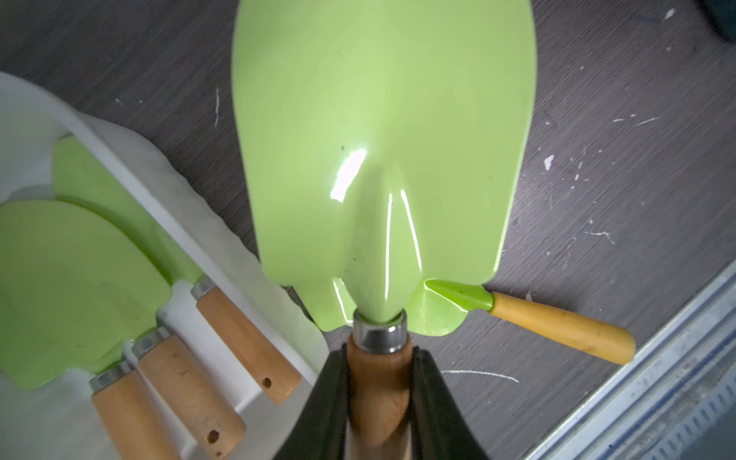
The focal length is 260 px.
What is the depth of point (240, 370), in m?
0.188
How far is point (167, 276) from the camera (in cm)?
17.0
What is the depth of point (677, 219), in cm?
22.1
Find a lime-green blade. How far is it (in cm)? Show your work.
Pixel: (82, 289)
Edge pixels: (85, 209), (85, 369)
Apparent size = 369 - 209 = 160 px
True size ≈ 9.4 cm
Depth = focal length * true size / apparent size = 260 * 9.4 / 160 = 15.3 cm
